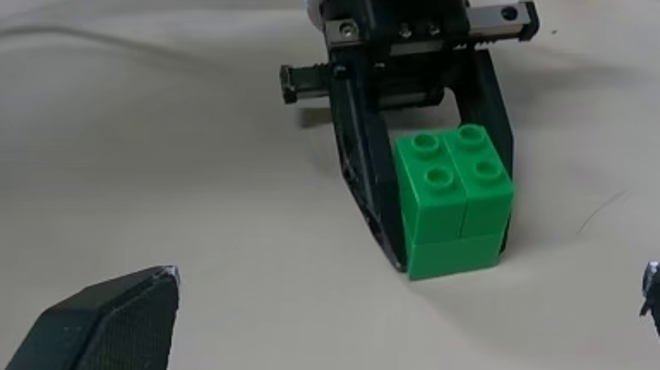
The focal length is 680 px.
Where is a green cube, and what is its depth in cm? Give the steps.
Position in the image: (487, 184)
Edge pixels: (473, 126), (491, 236)
Apparent size = sqrt((491 - 473)^2 + (236 - 126)^2) = 111 px
Actual size: about 3.5 cm
Depth = focal length * actual size / apparent size = 680 * 3.5 / 111 = 21.4 cm
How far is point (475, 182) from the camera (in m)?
0.203
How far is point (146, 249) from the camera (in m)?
0.235
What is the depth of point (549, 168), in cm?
25.8
